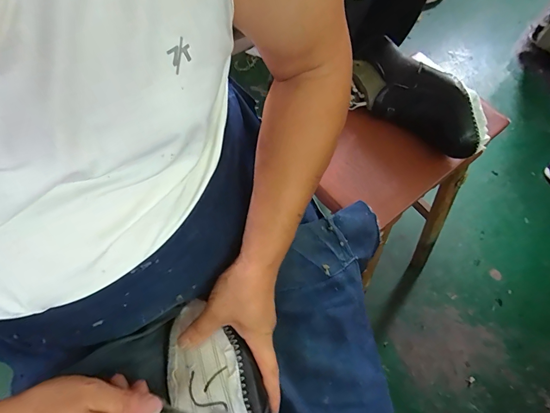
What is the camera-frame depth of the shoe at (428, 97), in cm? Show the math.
Opposite edges: (354, 60), (489, 137)
Actual span parallel to the image plane ~ 25.5 cm
Apparent span = sqrt((489 - 354)**2 + (137 - 60)**2) = 155 px
Focal length ~ 340 px
Distance from the camera = focal length * actual span / apparent span = 340 * 25.5 / 155 = 55.9 cm
